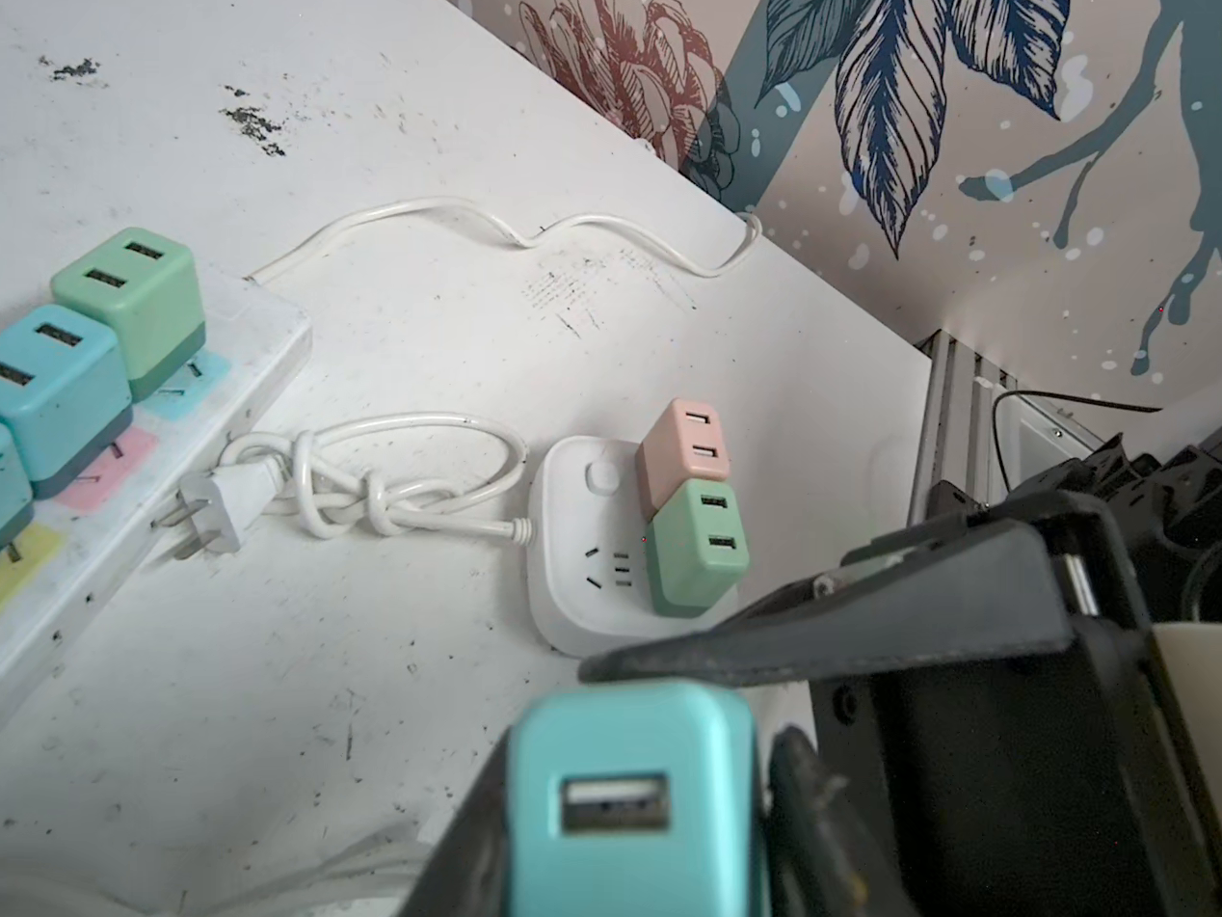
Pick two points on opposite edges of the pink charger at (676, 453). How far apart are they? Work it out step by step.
Real span ≈ 4.3 cm
Edges: (640, 462), (724, 442)
Span in pixels = √((724 − 640)² + (462 − 442)²) = 86 px
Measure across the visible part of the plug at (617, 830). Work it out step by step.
Real span ≈ 2.8 cm
Edges: (507, 831), (761, 829)
Span in pixels = √((761 − 507)² + (831 − 829)²) = 254 px
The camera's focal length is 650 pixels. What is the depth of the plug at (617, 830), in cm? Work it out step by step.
Depth = focal length × real span / span in pixels = 650 × 2.8 / 254 = 7.2 cm
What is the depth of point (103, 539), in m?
0.218
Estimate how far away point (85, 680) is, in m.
0.218
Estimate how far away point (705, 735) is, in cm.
7.2
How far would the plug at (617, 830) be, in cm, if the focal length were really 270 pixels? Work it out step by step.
Depth = focal length × real span / span in pixels = 270 × 2.8 / 254 = 3.0 cm
